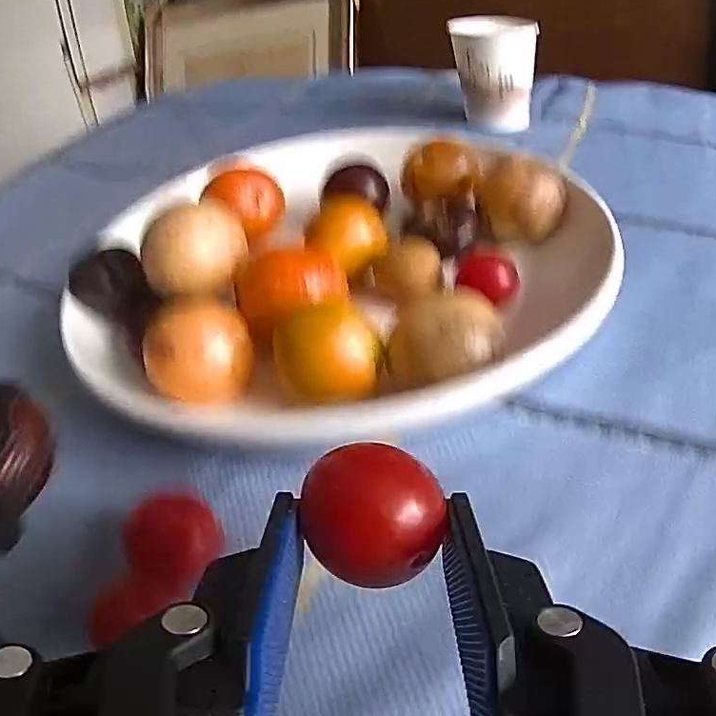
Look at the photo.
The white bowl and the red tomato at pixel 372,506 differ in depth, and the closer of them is the red tomato.
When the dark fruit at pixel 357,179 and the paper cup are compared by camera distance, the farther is the paper cup.
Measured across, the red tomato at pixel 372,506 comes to 30 mm.
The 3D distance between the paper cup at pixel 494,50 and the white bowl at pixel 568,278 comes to 253 mm.
